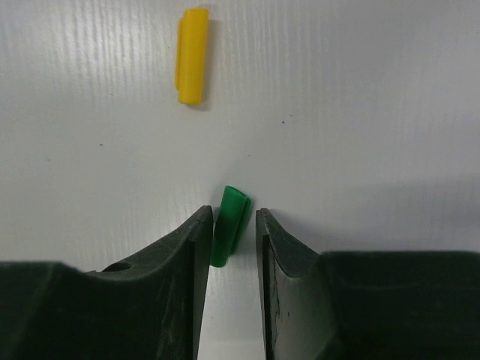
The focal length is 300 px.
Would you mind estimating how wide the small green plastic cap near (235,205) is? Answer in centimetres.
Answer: 1.5 centimetres
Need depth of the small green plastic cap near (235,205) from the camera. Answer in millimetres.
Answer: 143 millimetres
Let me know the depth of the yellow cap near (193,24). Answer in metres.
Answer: 0.129 metres
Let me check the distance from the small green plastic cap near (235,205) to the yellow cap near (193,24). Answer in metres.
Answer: 0.084 metres
